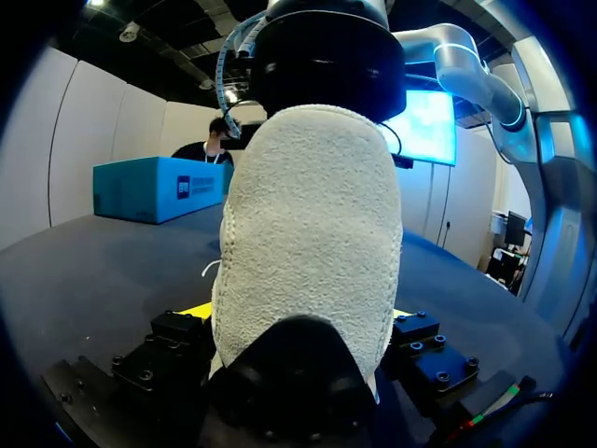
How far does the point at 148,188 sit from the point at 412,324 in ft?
1.48

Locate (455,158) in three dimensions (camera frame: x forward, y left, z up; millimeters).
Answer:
(1071, -1217, 538)

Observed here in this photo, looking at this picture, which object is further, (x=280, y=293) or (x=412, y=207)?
(x=412, y=207)

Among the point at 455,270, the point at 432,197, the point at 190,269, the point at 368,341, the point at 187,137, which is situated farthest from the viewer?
the point at 187,137

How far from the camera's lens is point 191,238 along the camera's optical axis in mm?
291

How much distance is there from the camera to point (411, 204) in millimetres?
1919

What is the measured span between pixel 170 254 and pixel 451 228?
2.60 m

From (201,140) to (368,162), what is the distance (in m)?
2.95

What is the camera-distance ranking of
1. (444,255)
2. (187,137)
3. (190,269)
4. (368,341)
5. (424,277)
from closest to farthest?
(368,341)
(190,269)
(424,277)
(444,255)
(187,137)

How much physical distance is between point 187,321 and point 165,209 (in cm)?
38.3

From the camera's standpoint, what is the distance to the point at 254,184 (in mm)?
61

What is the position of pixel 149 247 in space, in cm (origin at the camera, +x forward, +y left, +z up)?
(22.8, 21.4, -2.8)

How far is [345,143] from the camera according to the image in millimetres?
59

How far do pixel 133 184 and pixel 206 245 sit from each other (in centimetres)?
25.3

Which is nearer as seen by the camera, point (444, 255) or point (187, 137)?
point (444, 255)

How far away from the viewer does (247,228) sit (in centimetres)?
6.0

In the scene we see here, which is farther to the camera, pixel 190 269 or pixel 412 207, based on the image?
pixel 412 207

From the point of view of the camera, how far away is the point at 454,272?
0.25 metres

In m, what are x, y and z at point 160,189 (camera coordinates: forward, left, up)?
(0.330, 0.278, 0.081)

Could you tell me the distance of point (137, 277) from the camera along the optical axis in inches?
5.99

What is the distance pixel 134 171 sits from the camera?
1.001 feet

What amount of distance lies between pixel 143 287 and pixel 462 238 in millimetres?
2752

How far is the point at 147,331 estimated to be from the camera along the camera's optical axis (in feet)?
0.31
